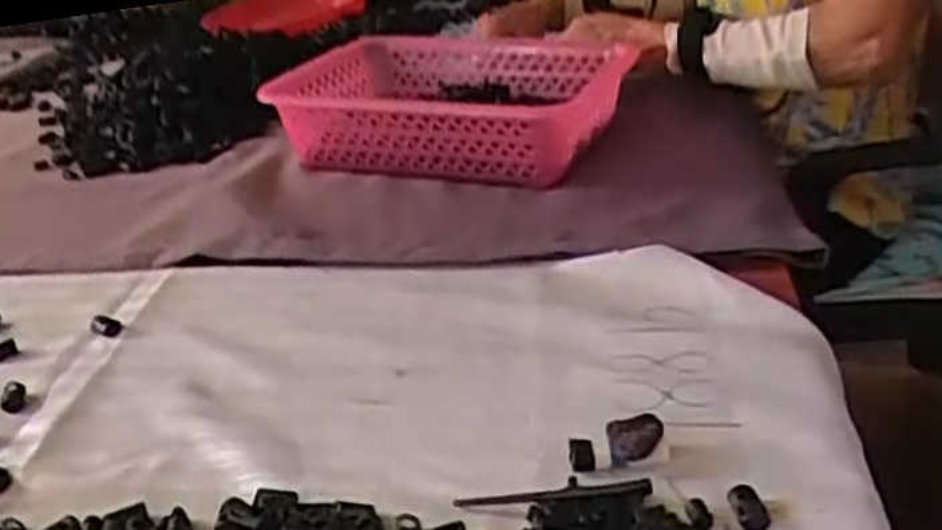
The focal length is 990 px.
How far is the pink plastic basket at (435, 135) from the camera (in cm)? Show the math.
Edge pixels: (258, 92), (614, 114)
Real size ~ 27.9 cm
Apparent size = sqrt((614 - 258)**2 + (114 - 92)**2) = 357 px
Depth = focal length * real size / apparent size = 990 * 27.9 / 357 = 77.4 cm
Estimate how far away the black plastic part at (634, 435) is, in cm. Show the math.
Edge pixels: (608, 443), (664, 431)
Real size ~ 2.7 cm
Apparent size = sqrt((664 - 608)**2 + (443 - 431)**2) = 57 px
Depth = focal length * real size / apparent size = 990 * 2.7 / 57 = 46.9 cm
